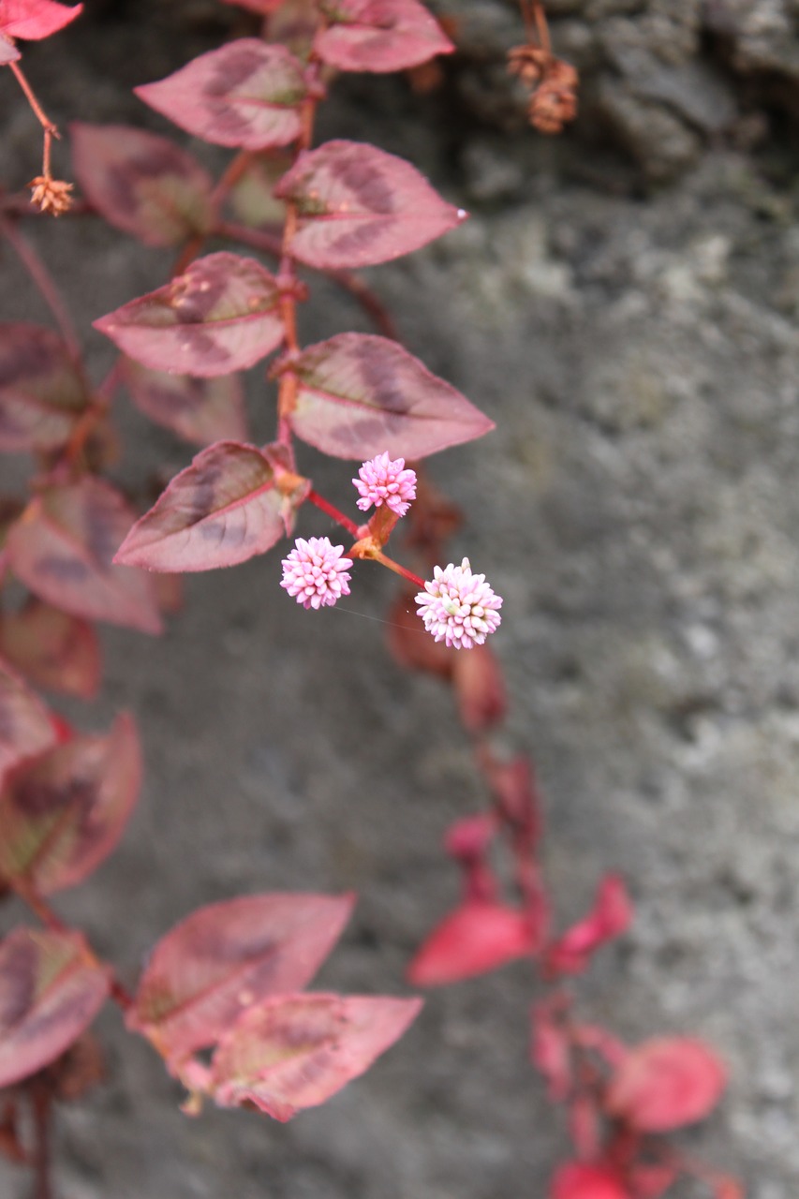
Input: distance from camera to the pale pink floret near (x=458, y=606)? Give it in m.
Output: 0.135 metres, roughly.
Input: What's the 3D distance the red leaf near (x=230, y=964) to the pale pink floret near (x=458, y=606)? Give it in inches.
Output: About 2.7 inches.
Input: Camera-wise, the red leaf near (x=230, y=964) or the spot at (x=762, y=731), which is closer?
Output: The red leaf near (x=230, y=964) is nearer.
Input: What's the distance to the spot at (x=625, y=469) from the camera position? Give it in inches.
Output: Around 9.4 inches.
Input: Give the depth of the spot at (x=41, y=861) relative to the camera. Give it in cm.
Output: About 19.0 centimetres.
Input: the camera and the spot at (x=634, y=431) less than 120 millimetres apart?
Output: no
